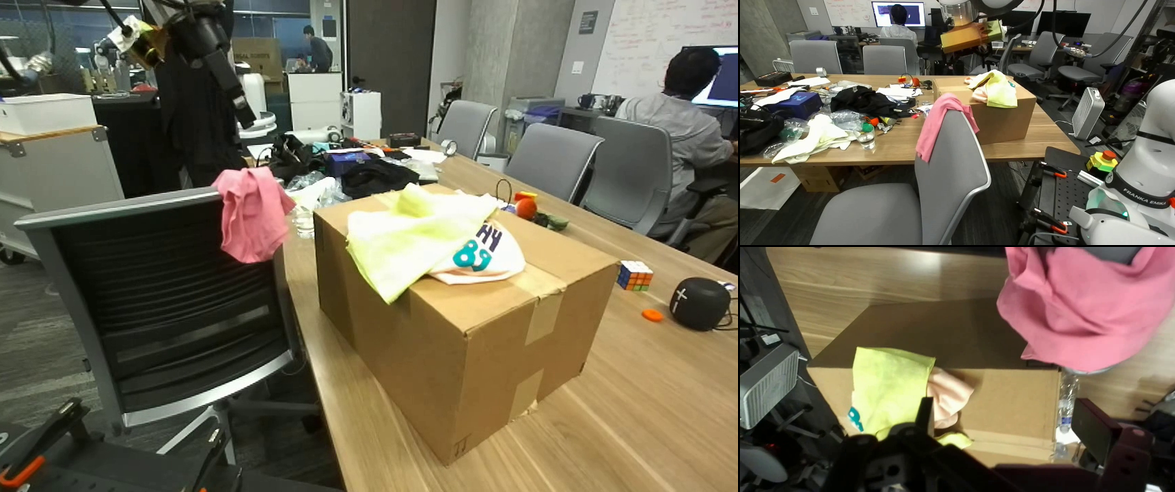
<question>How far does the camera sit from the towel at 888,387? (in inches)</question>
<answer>16.3 inches</answer>
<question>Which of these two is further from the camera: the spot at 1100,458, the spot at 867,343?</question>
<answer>The spot at 867,343</answer>
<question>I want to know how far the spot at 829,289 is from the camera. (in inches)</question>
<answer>26.9 inches</answer>
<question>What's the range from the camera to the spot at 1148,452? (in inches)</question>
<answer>3.9 inches</answer>
